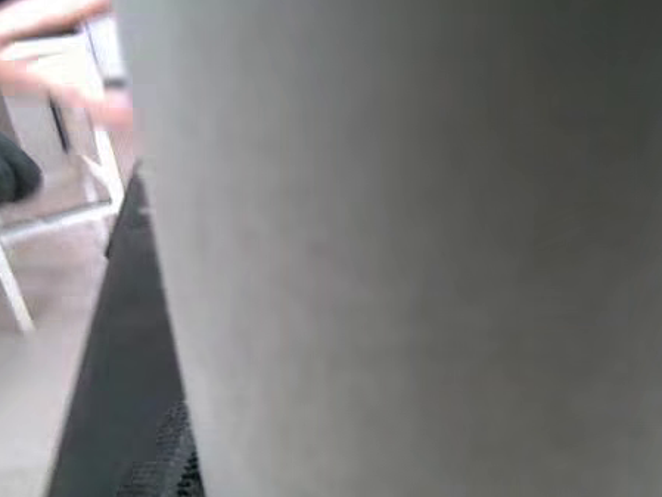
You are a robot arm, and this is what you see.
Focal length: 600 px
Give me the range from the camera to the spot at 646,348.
approx. 0.043m

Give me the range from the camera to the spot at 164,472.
approx. 0.066m

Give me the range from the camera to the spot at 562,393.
approx. 0.045m

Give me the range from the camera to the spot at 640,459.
approx. 0.048m

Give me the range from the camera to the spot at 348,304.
approx. 0.044m

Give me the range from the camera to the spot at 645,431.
approx. 0.047m

